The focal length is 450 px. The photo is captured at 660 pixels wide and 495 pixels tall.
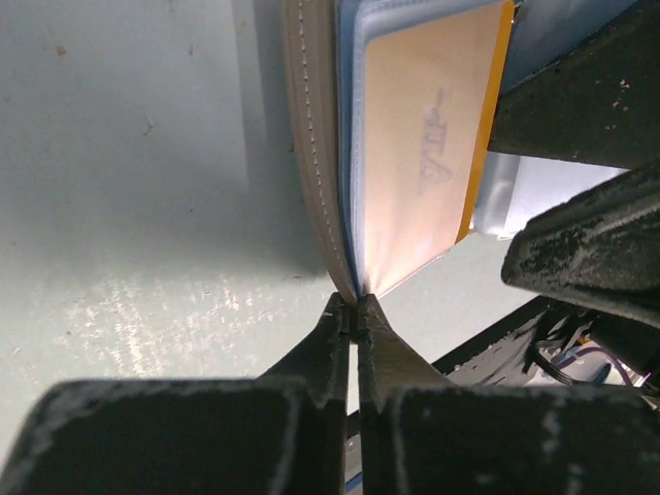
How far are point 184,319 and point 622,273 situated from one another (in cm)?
10.9

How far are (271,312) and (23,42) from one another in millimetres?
96

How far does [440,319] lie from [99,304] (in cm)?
16.6

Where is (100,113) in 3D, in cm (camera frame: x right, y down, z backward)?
(-4.4, -2.5, -8.7)

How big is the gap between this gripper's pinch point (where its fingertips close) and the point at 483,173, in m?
0.066

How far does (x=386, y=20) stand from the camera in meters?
0.096

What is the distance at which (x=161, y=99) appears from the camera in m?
0.092

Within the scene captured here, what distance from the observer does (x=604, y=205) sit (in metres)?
0.075

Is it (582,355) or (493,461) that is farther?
(582,355)

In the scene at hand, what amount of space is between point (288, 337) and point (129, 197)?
0.081 meters

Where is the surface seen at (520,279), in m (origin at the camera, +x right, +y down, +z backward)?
(0.038, 0.007, -0.086)

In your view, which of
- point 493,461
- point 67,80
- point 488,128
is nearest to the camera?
point 493,461

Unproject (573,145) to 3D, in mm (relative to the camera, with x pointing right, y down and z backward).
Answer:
(81, -34, -141)

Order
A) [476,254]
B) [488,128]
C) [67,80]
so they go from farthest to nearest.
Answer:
[476,254] → [488,128] → [67,80]

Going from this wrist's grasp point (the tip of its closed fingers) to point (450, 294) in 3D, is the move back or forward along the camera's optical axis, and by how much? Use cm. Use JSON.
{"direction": "forward", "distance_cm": 7.1}

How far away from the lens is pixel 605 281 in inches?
3.24

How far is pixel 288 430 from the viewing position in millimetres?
33

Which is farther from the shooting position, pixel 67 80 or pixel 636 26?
pixel 636 26

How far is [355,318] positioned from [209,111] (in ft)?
0.212

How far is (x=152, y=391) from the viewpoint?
0.116 feet

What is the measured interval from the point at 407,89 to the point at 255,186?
1.80 inches

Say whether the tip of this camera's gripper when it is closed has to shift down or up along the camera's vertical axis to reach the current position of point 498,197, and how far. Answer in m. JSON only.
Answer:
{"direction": "up", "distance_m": 0.038}

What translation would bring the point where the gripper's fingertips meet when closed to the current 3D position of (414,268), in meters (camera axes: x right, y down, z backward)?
(0.021, -0.012, -0.006)

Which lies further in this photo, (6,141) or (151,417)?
(6,141)

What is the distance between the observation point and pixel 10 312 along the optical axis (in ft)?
0.326

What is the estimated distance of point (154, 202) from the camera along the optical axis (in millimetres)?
103

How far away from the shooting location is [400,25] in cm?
9.9
